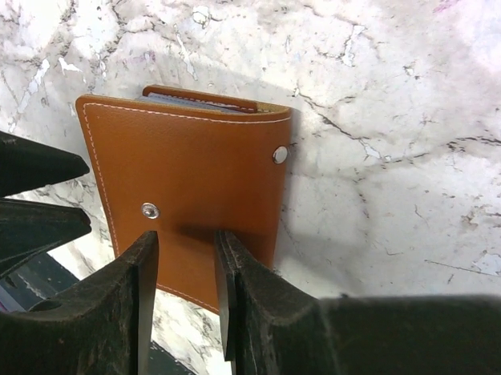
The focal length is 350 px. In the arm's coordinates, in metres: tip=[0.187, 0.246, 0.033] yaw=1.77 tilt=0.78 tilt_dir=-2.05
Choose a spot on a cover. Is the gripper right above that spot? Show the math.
Cover: at (197, 175)
Where the gripper would land: (194, 233)
Error right in the image ≈ 0.005 m
Error up in the image ≈ 0.029 m
Image right, in the arm's axes = (cos(yaw), sin(yaw)) = (cos(1.77), sin(1.77)) = (-0.198, 0.980)
Image up, in the arm's axes = (-sin(yaw), cos(yaw)) = (-0.980, -0.198)
Move = error right × image right + error up × image up = 0.005 × (-0.198, 0.980) + 0.029 × (-0.980, -0.198) = (-0.029, -0.001) m
Goal = tip + move = (0.187, 0.246) + (-0.029, -0.001) = (0.158, 0.245) m
Distance to move = √((-0.029)² + (-0.001)²) = 0.029 m
Lined up (within 0.02 m)? 0.029 ≥ 0.02, so no
